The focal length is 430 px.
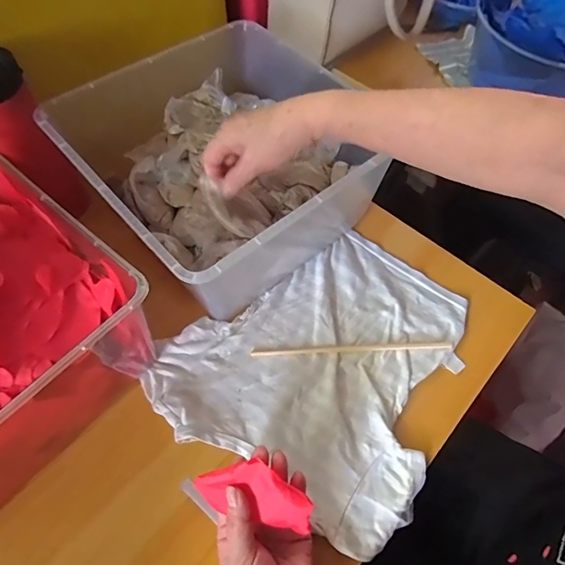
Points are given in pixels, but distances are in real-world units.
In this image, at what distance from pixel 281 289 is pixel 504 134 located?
0.942 ft

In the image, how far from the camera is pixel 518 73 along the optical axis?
574 mm

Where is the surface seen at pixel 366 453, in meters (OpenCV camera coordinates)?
(0.086, 0.174, 0.421)

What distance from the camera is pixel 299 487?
0.35 metres

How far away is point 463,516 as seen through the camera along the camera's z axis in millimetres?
419

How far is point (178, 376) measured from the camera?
0.46m

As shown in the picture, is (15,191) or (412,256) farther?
(412,256)

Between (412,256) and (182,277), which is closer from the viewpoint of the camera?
(182,277)

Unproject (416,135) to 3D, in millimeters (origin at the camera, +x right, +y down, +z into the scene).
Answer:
(113, -123, 358)

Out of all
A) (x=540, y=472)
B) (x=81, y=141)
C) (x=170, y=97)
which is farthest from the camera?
(x=170, y=97)

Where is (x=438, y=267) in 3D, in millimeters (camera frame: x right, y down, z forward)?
(202, -19, 542)

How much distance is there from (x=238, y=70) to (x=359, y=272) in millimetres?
327

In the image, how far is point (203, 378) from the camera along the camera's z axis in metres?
0.46

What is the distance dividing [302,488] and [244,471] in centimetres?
5.3

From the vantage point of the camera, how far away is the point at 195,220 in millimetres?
506

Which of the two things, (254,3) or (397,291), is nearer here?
(397,291)

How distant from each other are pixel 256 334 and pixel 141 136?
0.30 metres

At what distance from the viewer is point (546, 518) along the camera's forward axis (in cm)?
38.0

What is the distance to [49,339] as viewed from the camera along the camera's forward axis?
0.40 meters

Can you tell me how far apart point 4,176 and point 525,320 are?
23.37 inches

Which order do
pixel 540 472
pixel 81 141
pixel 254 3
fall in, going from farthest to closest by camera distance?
pixel 254 3 → pixel 81 141 → pixel 540 472

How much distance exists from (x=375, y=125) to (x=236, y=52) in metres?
0.32

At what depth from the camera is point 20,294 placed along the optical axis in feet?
1.31
